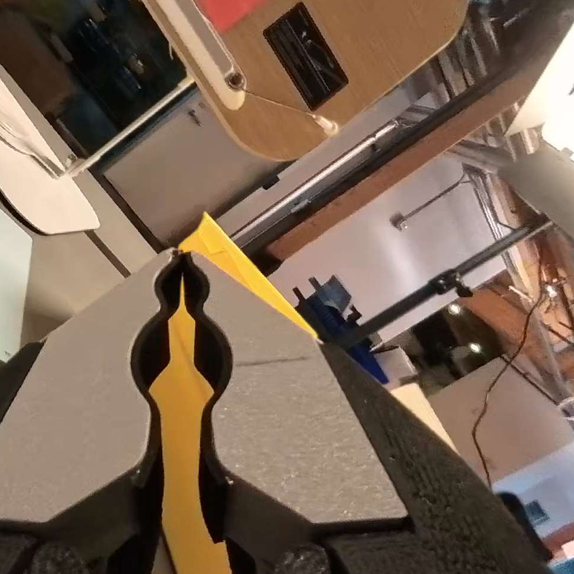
- Depth estimate for point (396, 46), please.
- Around 41cm.
- camera to point (63, 279) longer than camera to point (277, 491)?
- Yep.
- What is the distance between the camera and point (284, 246)?
- It's about 305cm away.
